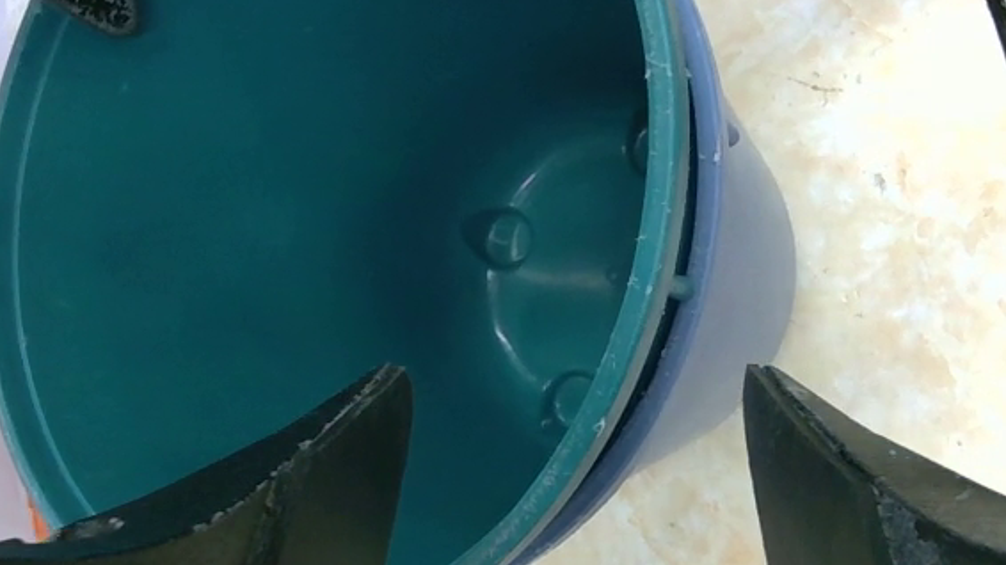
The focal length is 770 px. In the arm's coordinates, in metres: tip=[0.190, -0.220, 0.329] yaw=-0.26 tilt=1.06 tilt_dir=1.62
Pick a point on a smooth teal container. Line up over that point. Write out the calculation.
Smooth teal container: at (338, 180)
Spot straight below the gripper: (613, 386)
Offset right in the image ~ -0.213 m
Offset up in the image ~ 0.099 m
Image right, in the arm's axes = (cos(yaw), sin(yaw)) = (cos(-0.26), sin(-0.26)) = (0.966, -0.257)
Image up, in the arm's axes = (-sin(yaw), cos(yaw)) = (0.257, 0.966)
Move = offset right * image right + offset up * image up = -0.213 * (0.966, -0.257) + 0.099 * (0.257, 0.966) = (-0.180, 0.150) m
New position = tip + move = (0.190, -0.220) + (-0.180, 0.150) = (0.010, -0.070) m
Length of the move = sqrt((-0.180)**2 + 0.150**2) = 0.234 m
Lined up before moving (within 0.02 m)? 0.234 >= 0.02, so no
